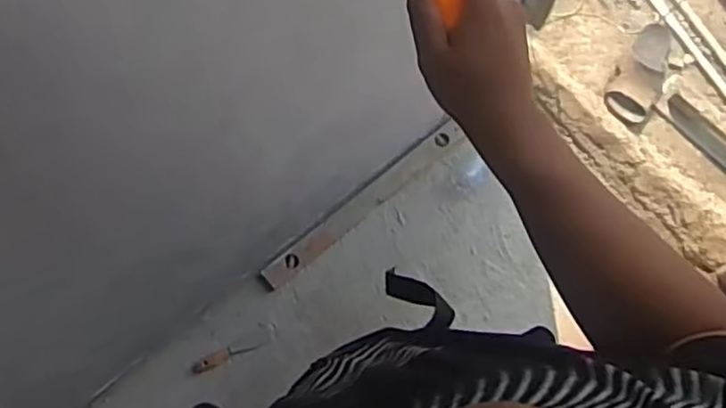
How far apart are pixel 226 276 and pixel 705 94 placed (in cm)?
123.6

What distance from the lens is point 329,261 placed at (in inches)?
64.57

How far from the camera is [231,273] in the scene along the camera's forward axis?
5.213 ft

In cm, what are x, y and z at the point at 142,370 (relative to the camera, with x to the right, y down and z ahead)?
(-51.4, 38.8, 161.7)

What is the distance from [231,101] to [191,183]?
0.159 meters

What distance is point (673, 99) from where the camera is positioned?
1693 millimetres

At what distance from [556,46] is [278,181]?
0.921m

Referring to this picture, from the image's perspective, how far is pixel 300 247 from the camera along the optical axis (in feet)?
5.338

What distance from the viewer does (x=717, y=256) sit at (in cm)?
159.5

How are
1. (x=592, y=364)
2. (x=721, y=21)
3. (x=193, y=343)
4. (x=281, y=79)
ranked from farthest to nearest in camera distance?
(x=721, y=21) → (x=193, y=343) → (x=281, y=79) → (x=592, y=364)

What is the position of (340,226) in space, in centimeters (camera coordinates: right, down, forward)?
(-5.4, 5.4, 164.5)

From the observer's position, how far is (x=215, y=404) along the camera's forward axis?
1.570 metres

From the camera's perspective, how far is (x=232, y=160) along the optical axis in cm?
97.2

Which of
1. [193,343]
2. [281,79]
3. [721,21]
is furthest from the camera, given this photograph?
[721,21]

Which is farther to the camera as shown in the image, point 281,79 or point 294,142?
point 294,142

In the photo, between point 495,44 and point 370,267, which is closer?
point 495,44

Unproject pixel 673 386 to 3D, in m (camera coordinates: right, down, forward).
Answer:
(0.159, 0.093, 0.355)

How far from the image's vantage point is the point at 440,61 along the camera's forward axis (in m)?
0.476

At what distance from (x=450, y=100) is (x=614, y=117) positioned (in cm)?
129.4

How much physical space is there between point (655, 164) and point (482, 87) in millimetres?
1301

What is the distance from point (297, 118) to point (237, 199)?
0.634ft

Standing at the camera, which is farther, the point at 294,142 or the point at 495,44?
the point at 294,142

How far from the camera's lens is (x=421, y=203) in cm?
167.2
